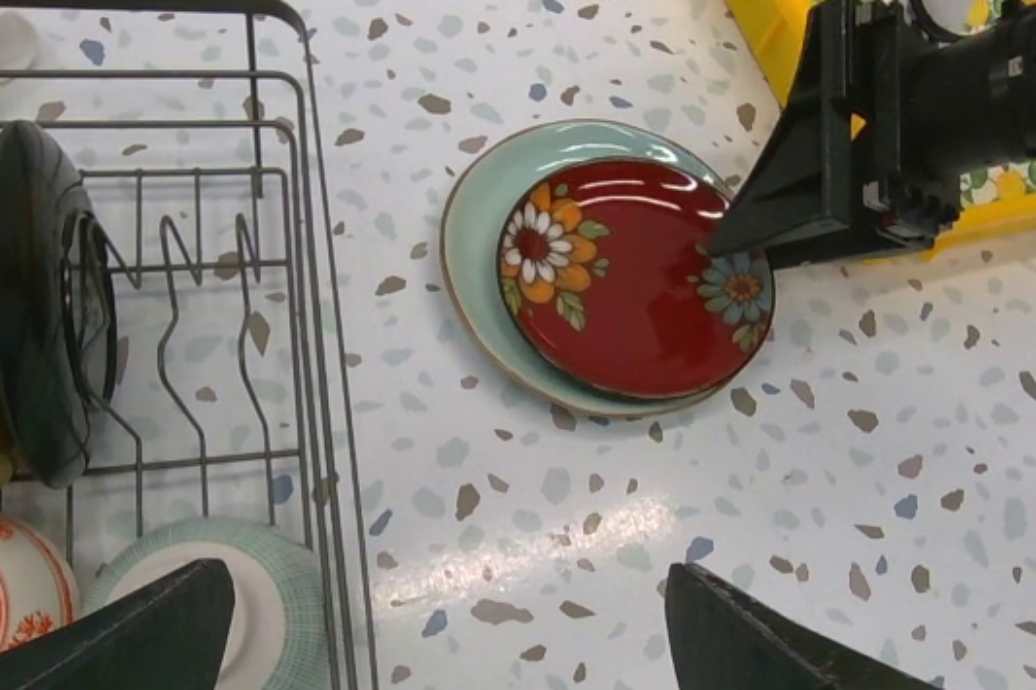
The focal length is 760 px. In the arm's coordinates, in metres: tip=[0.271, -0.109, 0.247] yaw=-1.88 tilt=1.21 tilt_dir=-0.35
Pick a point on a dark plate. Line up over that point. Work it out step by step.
Dark plate: pixel (51, 319)
Going straight down, the gripper lands at: (400, 676)
Error right in the picture ≈ -0.138 m
Error up in the picture ≈ 0.114 m
Picture right, in the arm's axes = (cos(yaw), sin(yaw)) = (cos(-1.88), sin(-1.88)) = (-0.304, -0.953)
Picture up, in the arm's axes = (-sin(yaw), cos(yaw)) = (0.953, -0.304)
Move = error right × picture right + error up × picture up = -0.138 × (-0.304, -0.953) + 0.114 × (0.953, -0.304) = (0.151, 0.097) m
Goal = tip + move = (0.271, -0.109) + (0.151, 0.097) = (0.422, -0.012) m
Length of the move = √(0.151² + 0.097²) = 0.179 m
Lined up to begin with (within 0.02 m)? 0.179 ≥ 0.02, so no
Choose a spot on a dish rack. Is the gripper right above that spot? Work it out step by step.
Dish rack: pixel (197, 294)
Going straight down, the gripper lands at: (400, 676)
Error right in the picture ≈ -0.121 m
Error up in the picture ≈ 0.200 m
Picture right, in the arm's axes = (cos(yaw), sin(yaw)) = (cos(-1.88), sin(-1.88)) = (-0.304, -0.953)
Picture up, in the arm's axes = (-sin(yaw), cos(yaw)) = (0.953, -0.304)
Move = error right × picture right + error up × picture up = -0.121 × (-0.304, -0.953) + 0.200 × (0.953, -0.304) = (0.227, 0.055) m
Goal = tip + move = (0.271, -0.109) + (0.227, 0.055) = (0.498, -0.054) m
Length of the move = √(0.227² + 0.055²) = 0.234 m
Lined up (within 0.02 m)? 0.234 ≥ 0.02, so no
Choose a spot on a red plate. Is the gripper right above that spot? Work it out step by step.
Red plate: pixel (617, 290)
Going straight down, the gripper lands at: (400, 676)
Error right in the picture ≈ 0.114 m
Error up in the picture ≈ 0.214 m
Picture right, in the arm's axes = (cos(yaw), sin(yaw)) = (cos(-1.88), sin(-1.88)) = (-0.304, -0.953)
Picture up, in the arm's axes = (-sin(yaw), cos(yaw)) = (0.953, -0.304)
Move = error right × picture right + error up × picture up = 0.114 × (-0.304, -0.953) + 0.214 × (0.953, -0.304) = (0.169, -0.174) m
Goal = tip + move = (0.271, -0.109) + (0.169, -0.174) = (0.440, -0.283) m
Length of the move = √(0.169² + (-0.174)²) = 0.243 m
Lined up (within 0.02 m)? 0.243 ≥ 0.02, so no
